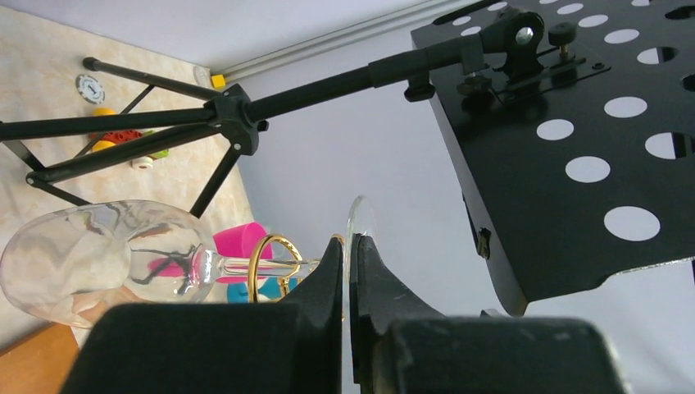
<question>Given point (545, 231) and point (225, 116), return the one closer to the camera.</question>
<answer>point (545, 231)</answer>
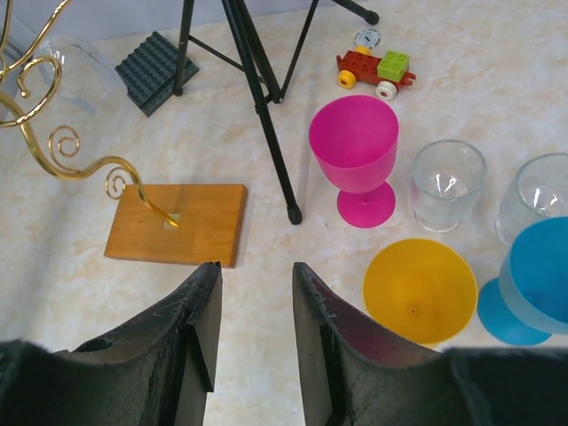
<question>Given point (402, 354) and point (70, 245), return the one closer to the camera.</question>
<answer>point (402, 354)</answer>
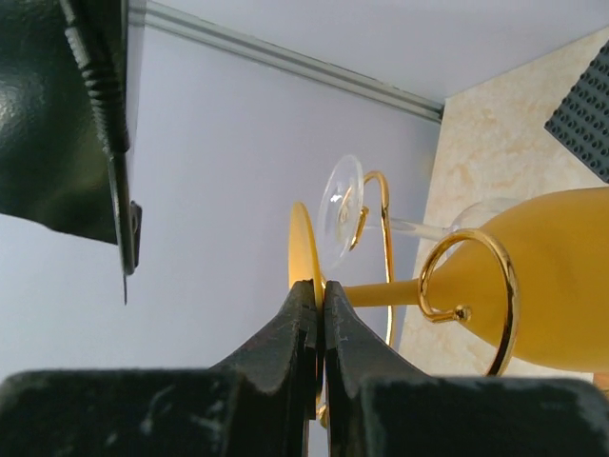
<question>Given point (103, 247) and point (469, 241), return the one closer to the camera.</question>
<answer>point (469, 241)</answer>
